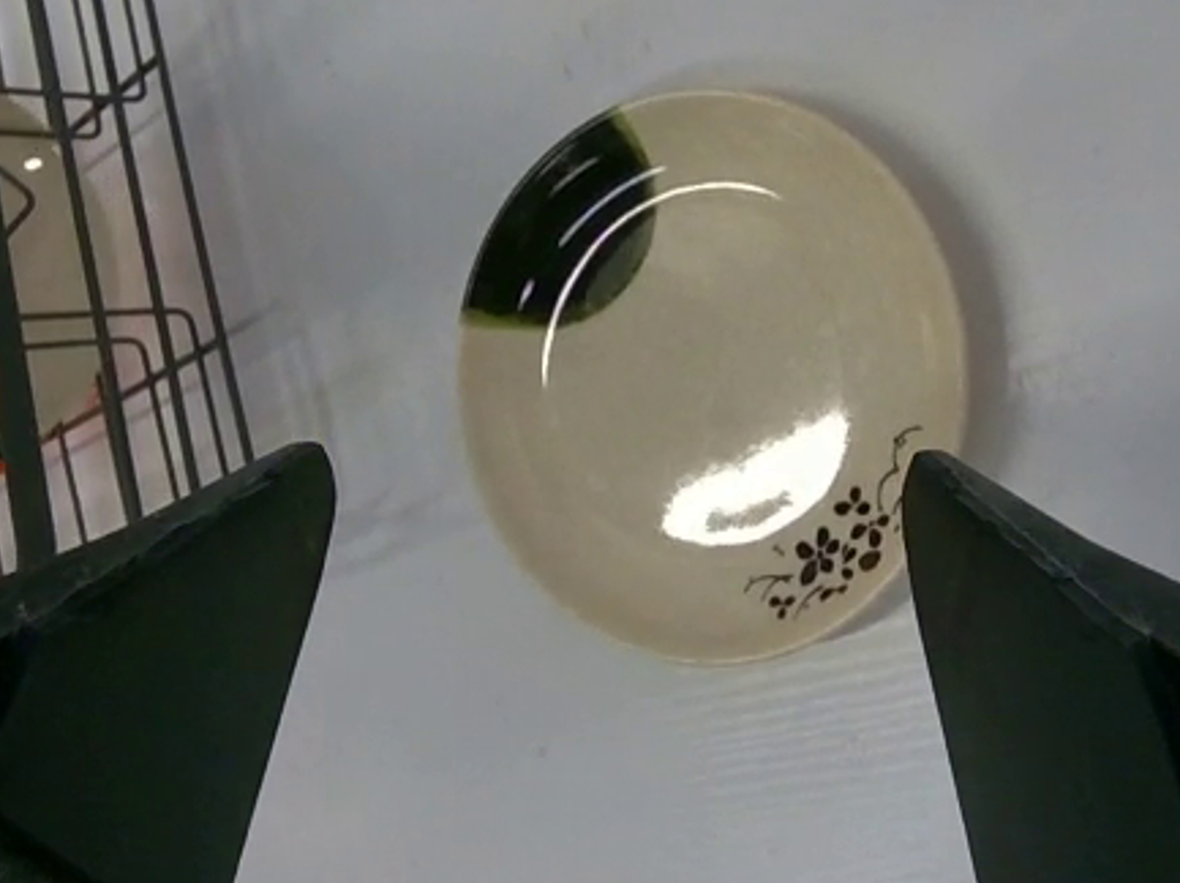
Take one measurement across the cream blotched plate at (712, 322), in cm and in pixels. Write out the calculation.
Actual size ≈ 15.1 cm
Opposite edges: (592, 619), (825, 120)
Size in the image = √((825 - 592)² + (619 - 120)²) = 551 px
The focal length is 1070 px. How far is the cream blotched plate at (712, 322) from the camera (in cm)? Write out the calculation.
Depth = focal length × actual size / size in the image = 1070 × 15.1 / 551 = 29.3 cm
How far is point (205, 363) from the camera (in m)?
0.401
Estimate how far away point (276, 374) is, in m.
0.383
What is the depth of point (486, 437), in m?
0.325
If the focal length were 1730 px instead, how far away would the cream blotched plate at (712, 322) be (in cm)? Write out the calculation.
Depth = focal length × actual size / size in the image = 1730 × 15.1 / 551 = 47.4 cm
